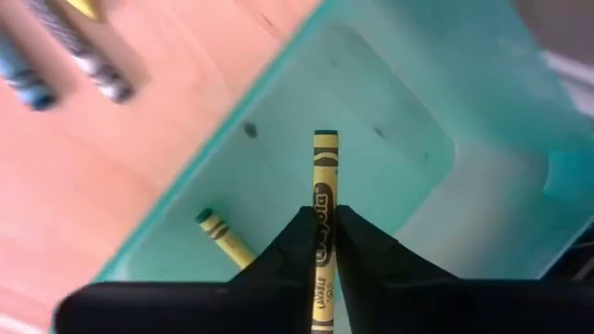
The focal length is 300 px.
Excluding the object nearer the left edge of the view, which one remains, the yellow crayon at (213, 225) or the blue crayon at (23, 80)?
The yellow crayon
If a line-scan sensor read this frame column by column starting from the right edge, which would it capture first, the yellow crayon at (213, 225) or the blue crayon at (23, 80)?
The yellow crayon
